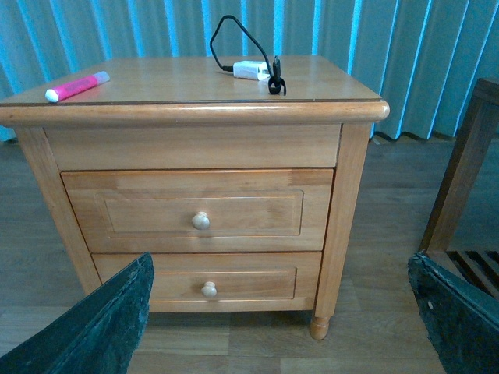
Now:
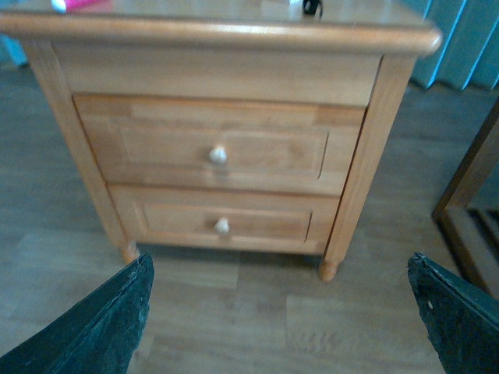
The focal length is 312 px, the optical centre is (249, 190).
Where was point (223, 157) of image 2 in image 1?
[206, 222]
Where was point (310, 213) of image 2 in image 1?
[295, 269]
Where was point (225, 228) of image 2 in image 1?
[212, 291]
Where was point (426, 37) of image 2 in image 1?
[376, 107]
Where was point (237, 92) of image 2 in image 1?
[216, 161]
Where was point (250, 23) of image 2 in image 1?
[223, 103]
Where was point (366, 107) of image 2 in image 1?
[334, 167]
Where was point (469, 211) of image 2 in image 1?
[449, 254]
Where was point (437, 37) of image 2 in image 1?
[386, 106]
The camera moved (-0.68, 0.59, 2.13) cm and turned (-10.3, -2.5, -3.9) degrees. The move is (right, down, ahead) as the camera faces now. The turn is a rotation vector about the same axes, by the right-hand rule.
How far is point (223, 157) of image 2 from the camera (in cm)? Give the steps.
In image 1: (206, 222)
Lens distortion: small
Without the rotation = (206, 222) rotated by (10.3, 2.5, 3.9) degrees = (220, 163)
Shift in y = 163 − 157 = 6 px, too small to triangulate
Depth by eye ≈ 43.2 cm
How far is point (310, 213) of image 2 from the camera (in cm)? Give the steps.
In image 1: (295, 269)
Lens distortion: small
Without the rotation = (295, 269) rotated by (10.3, 2.5, 3.9) degrees = (304, 215)
Shift in x = 304 − 310 = -6 px, too small to triangulate
Depth by eye ≈ 51.3 cm
